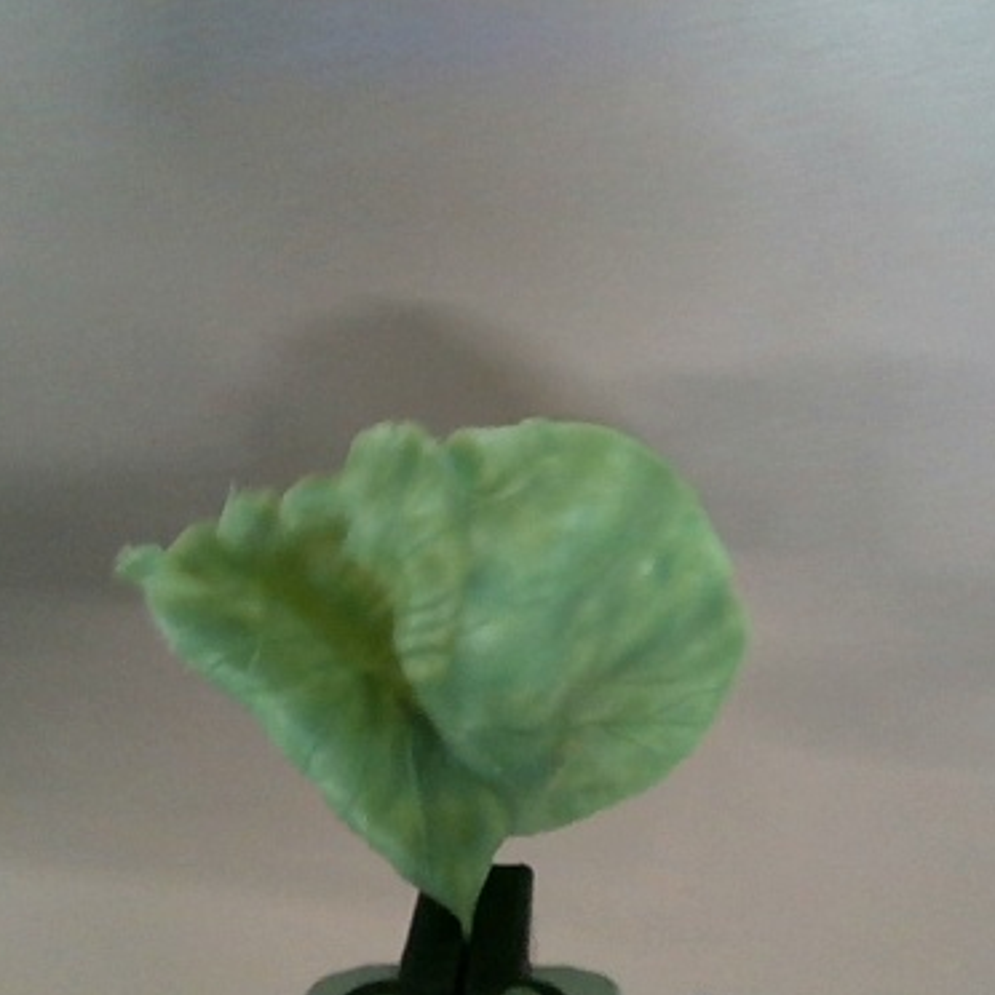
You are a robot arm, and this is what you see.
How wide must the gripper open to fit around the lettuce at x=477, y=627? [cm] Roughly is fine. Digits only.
7
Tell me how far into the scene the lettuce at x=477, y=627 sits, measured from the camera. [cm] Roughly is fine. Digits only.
15
